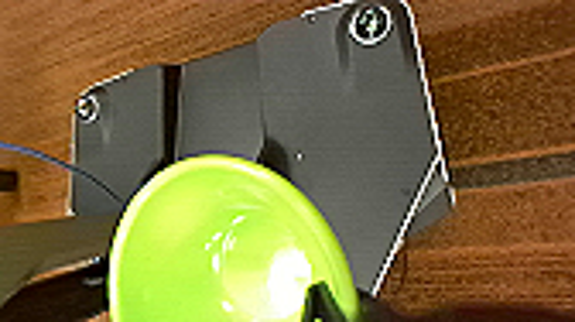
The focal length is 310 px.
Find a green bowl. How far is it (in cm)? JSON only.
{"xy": [227, 244], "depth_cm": 16.0}
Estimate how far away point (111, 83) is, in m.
0.609
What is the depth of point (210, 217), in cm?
15.7
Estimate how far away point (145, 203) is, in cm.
13.9
